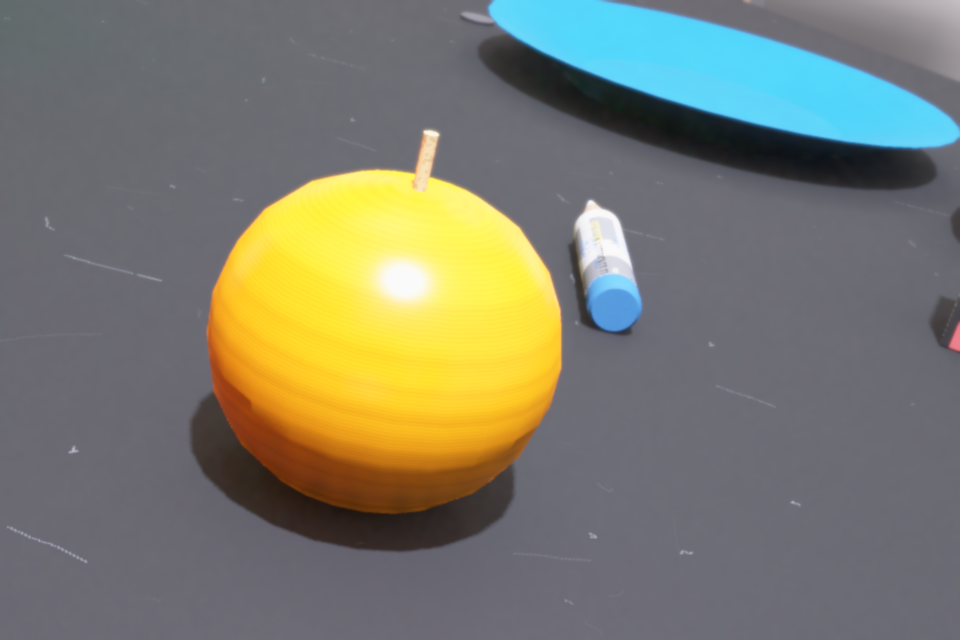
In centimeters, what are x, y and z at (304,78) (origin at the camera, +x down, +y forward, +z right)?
(-9.4, 49.7, -6.8)

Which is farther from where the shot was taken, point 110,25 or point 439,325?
point 110,25

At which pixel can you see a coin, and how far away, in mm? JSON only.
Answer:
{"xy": [477, 19], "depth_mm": 675}

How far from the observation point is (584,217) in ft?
1.248

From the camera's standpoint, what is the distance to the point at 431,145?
0.216 m

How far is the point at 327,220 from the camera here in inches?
8.26

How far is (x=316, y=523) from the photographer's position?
0.743 ft

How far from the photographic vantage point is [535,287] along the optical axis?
0.714 ft

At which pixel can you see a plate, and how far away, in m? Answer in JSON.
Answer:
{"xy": [721, 82], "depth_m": 0.659}

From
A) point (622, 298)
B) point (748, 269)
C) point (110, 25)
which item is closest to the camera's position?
point (622, 298)

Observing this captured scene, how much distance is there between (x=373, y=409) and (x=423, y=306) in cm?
1.8

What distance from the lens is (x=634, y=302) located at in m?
0.331

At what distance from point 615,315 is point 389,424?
0.457 ft

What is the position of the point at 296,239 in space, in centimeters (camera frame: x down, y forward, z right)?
(-1.3, 20.9, -3.0)

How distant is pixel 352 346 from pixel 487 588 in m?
0.051

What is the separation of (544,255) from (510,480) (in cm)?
13.3

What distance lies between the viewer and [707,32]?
698 millimetres

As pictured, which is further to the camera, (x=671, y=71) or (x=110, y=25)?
(x=671, y=71)

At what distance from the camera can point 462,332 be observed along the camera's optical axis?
0.204m
